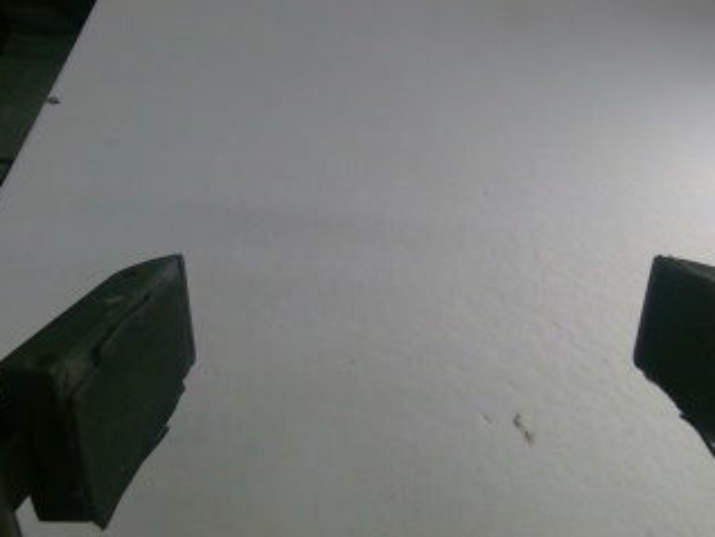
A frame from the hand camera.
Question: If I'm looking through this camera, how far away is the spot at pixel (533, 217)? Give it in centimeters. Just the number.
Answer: 18.5

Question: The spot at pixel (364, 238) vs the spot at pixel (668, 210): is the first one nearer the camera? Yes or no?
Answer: Yes

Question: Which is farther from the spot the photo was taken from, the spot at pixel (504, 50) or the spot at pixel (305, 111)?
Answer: spot at pixel (504, 50)

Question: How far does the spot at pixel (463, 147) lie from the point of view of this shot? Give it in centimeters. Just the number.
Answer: 20.3

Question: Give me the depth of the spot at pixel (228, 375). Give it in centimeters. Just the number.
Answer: 13.4

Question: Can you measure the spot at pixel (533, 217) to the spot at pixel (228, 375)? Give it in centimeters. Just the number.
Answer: 12.4

